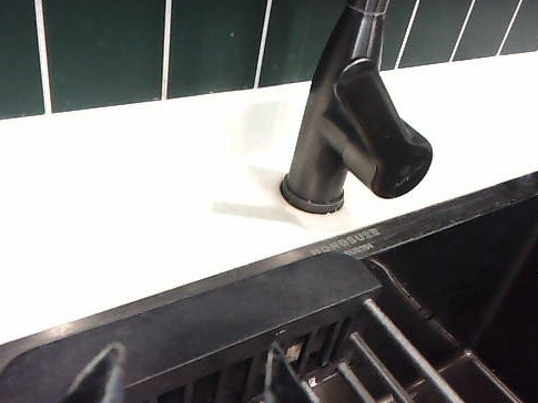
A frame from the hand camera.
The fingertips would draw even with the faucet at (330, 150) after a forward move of 23 centimetres.
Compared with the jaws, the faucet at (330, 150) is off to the right.
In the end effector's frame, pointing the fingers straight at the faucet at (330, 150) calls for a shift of 6 centimetres to the right and 7 centimetres down.
